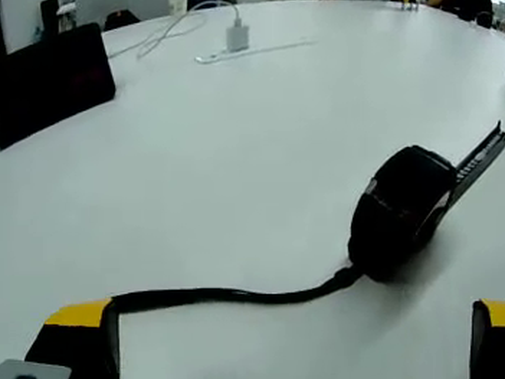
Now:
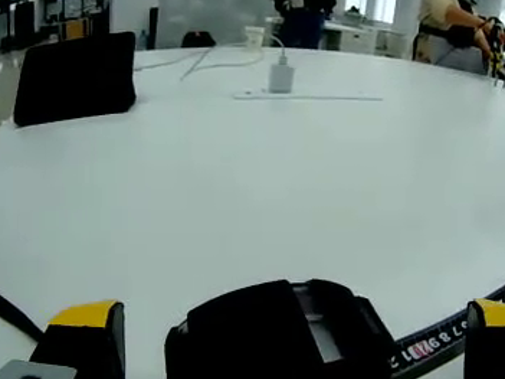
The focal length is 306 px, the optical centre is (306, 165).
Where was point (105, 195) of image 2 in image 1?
[163, 169]
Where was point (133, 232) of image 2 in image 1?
[218, 186]
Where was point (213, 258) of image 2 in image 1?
[294, 181]
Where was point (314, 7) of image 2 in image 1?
out of view
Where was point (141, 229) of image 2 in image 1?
[223, 182]
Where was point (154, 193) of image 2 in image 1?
[208, 154]
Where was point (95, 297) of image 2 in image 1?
[230, 243]
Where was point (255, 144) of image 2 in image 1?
[254, 97]
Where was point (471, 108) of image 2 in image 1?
[392, 36]
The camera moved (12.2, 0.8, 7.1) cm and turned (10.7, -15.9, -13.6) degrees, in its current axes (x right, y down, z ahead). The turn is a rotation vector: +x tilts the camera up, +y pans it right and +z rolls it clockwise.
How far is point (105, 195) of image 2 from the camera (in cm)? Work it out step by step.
Match in image 1: (163, 169)
Lens distortion: too large to triangulate
Depth: about 24.0 cm
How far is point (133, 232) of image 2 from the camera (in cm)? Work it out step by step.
Match in image 1: (218, 186)
Lens distortion: too large to triangulate
Depth: about 20.8 cm
